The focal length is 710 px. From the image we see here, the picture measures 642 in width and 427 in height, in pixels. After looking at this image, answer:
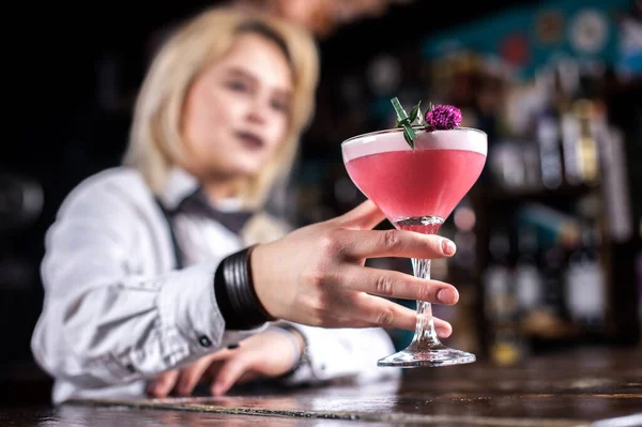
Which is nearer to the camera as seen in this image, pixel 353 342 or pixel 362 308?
pixel 362 308

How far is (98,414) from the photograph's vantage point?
0.92 m

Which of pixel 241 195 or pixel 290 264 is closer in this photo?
pixel 290 264

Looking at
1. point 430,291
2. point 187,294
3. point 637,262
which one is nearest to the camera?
point 430,291

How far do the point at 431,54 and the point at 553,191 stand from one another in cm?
139

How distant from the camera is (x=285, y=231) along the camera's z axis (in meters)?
2.45

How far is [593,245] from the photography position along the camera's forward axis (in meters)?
3.26

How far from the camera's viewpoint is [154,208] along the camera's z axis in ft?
5.98

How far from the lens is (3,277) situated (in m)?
5.34

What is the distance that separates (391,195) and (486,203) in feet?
8.62

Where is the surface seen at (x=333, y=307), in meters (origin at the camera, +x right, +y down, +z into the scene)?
(0.01, 0.11, 0.84)

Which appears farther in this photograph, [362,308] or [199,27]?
[199,27]

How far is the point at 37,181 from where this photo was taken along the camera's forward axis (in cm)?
568

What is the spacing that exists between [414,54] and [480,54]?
0.41 m

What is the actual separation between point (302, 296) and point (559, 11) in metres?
3.20

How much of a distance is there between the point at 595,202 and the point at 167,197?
203 centimetres

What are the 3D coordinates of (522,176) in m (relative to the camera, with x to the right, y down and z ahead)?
(0.95, -0.18, 3.35)

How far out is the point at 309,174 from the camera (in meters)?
4.87

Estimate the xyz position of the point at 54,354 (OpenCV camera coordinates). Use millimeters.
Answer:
(-509, 269, 1350)

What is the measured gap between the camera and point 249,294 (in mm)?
938

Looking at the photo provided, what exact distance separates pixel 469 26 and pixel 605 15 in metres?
0.79

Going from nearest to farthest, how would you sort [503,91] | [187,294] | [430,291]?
[430,291] < [187,294] < [503,91]

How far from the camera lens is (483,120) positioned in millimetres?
3822
